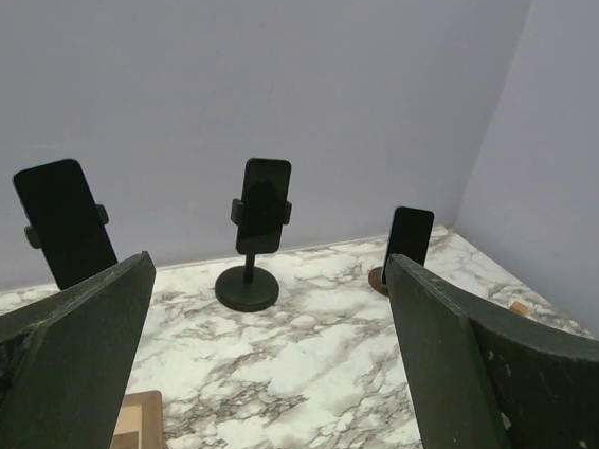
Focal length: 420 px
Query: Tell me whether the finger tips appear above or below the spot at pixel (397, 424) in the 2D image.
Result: In the 2D image, the finger tips are above the spot at pixel (397, 424).
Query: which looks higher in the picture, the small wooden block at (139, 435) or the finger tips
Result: The finger tips are higher in the picture.
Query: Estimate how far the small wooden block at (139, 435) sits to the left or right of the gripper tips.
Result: The side-to-side move that centers the gripper on the small wooden block at (139, 435) is 15.9cm to the left.
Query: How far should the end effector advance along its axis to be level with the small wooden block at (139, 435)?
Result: Depth-wise, along the approach, the small wooden block at (139, 435) lies in front of the fingers by 2.3cm.
